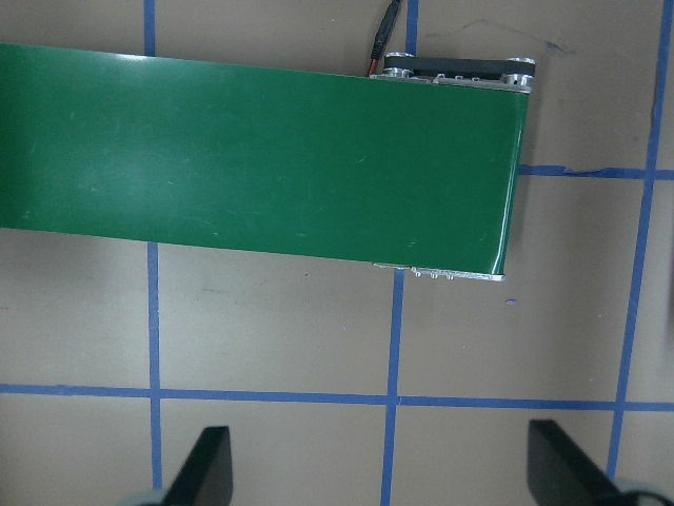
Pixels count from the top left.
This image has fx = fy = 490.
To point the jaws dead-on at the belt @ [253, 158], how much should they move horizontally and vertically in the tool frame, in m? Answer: Move the gripper 0.08 metres to the left and 0.11 metres up.
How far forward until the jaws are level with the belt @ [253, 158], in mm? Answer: Looks like 254 millimetres.
